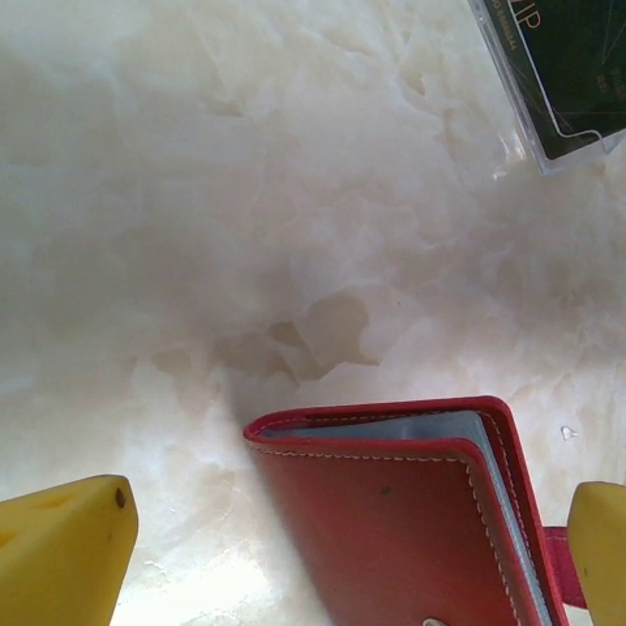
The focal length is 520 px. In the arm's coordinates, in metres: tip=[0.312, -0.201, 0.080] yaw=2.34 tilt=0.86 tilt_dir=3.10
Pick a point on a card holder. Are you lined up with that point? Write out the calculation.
Card holder: at (397, 523)
Where the gripper would land if lowered vertically: (201, 454)
Gap right in the picture ≈ 0.025 m
Gap up in the picture ≈ -0.012 m
Picture right, in the arm's axes = (cos(yaw), sin(yaw)) = (cos(2.34), sin(2.34)) = (-0.696, 0.718)
Picture up, in the arm's axes = (-sin(yaw), cos(yaw)) = (-0.718, -0.696)
Move = gap right × picture right + gap up × picture up = 0.025 × (-0.696, 0.718) + (-0.012) × (-0.718, -0.696) = (-0.009, 0.026) m
Goal = tip + move = (0.312, -0.201) + (-0.009, 0.026) = (0.303, -0.175) m
Distance to move = √((-0.009)² + 0.026²) = 0.028 m
Lined up (within 0.02 m)? 0.028 ≥ 0.02, so no
